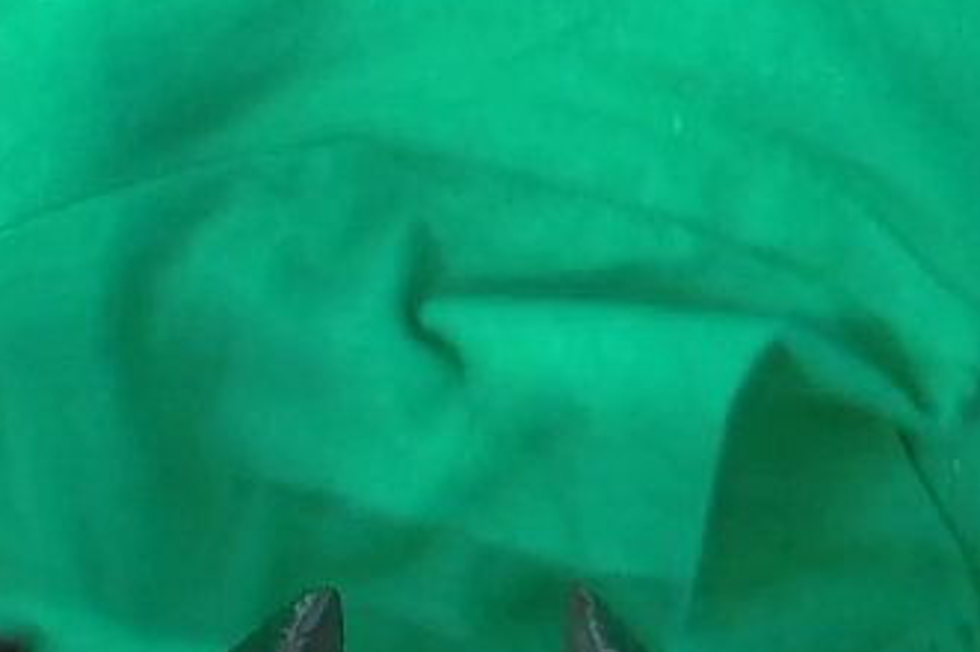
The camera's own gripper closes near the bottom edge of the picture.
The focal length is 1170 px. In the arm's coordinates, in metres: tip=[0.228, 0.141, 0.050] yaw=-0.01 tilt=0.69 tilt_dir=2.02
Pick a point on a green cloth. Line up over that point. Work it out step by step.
Green cloth: at (105, 214)
Where the gripper would land: (522, 551)
Gap right in the picture ≈ -0.064 m
Gap up in the picture ≈ 0.049 m
Picture right, in the arm's axes = (cos(yaw), sin(yaw)) = (cos(-0.01), sin(-0.01)) = (1.000, -0.010)
Picture up, in the arm's axes = (-sin(yaw), cos(yaw)) = (0.010, 1.000)
Move = gap right × picture right + gap up × picture up = -0.064 × (1.000, -0.010) + 0.049 × (0.010, 1.000) = (-0.064, 0.050) m
Goal = tip + move = (0.228, 0.141) + (-0.064, 0.050) = (0.164, 0.191) m
Distance to move = √((-0.064)² + 0.050²) = 0.081 m
Already lined up (within 0.02 m)? 0.081 ≥ 0.02, so no
